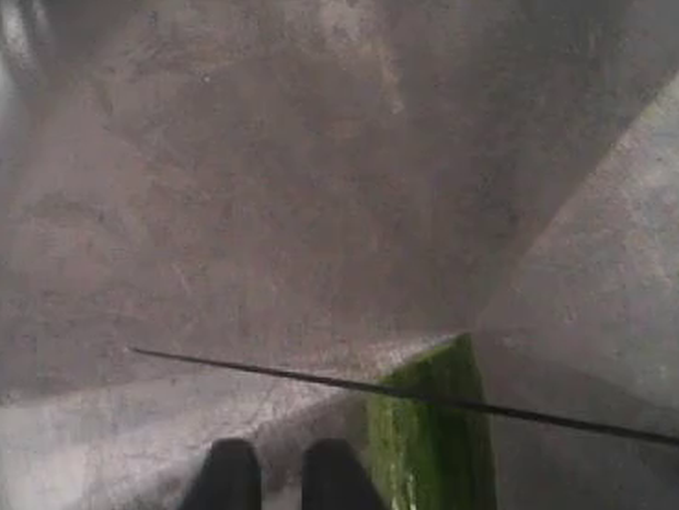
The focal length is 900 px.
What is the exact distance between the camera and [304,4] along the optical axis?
0.692ft

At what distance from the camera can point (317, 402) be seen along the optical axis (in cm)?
19.6

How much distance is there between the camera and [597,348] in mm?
206

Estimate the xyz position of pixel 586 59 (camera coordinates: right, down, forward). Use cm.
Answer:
(5.7, -4.5, 21.7)

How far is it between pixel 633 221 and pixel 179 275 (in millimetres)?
103

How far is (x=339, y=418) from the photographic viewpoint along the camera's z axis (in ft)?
0.63

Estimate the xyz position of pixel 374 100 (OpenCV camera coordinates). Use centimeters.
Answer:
(0.8, -3.6, 21.0)

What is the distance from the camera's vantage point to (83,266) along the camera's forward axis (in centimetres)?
19.5

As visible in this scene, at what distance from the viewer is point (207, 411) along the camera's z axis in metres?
0.19

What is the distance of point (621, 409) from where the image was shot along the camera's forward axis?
0.671ft

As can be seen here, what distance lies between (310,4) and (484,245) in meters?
0.07

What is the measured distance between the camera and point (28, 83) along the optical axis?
0.644ft

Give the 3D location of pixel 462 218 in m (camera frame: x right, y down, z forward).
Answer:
(0.028, -0.008, 0.208)

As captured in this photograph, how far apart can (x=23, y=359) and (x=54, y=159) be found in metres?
0.04

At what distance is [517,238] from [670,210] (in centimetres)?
3.5

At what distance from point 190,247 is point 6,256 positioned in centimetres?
4.0

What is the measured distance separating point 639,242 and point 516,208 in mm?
28

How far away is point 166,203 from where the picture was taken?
0.657 ft
